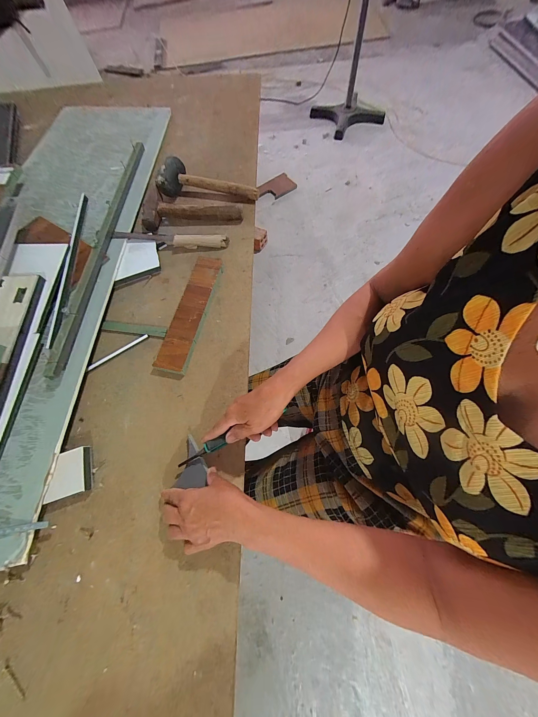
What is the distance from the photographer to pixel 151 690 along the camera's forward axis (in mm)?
312

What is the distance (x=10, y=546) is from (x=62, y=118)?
0.997 meters

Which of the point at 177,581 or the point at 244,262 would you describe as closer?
the point at 177,581

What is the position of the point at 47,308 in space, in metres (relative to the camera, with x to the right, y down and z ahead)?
(-0.416, -0.094, 0.464)

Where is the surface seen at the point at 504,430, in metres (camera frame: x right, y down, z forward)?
(0.166, 0.051, 0.174)

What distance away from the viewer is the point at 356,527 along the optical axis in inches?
11.34

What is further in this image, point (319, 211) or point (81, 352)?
point (319, 211)

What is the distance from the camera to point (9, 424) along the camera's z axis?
1.308 ft

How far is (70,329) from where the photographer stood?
44.2 cm

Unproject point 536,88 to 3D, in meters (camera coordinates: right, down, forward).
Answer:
(1.477, -1.491, 1.358)

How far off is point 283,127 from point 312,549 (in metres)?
2.135

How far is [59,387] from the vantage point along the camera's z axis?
42.5 centimetres

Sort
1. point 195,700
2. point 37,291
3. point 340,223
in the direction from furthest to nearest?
point 340,223 > point 37,291 > point 195,700

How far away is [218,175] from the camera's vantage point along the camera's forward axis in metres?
0.695

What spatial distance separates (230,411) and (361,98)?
80.19 inches

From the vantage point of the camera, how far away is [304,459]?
0.449 metres

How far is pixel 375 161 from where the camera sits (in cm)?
134.6

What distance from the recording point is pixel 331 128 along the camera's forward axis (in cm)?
149.6

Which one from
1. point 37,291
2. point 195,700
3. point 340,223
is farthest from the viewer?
point 340,223

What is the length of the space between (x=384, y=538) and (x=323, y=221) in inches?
54.31

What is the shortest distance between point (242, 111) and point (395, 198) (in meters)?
0.975

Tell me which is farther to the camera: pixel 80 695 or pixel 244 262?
pixel 244 262

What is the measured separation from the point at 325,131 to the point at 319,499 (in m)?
1.979
